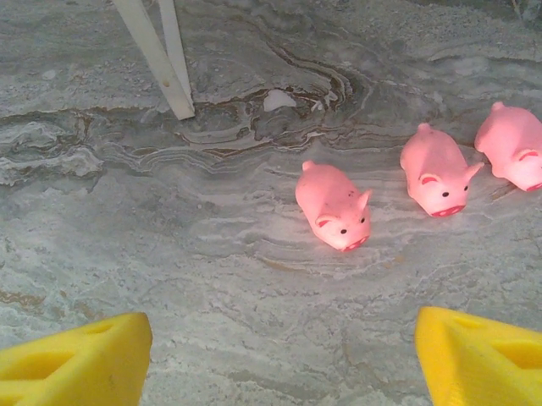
How wide is the rounded pink plastic pig at pixel column 434, row 164, so I know how far to open the claw?
The rounded pink plastic pig at pixel column 434, row 164: about 40 mm.

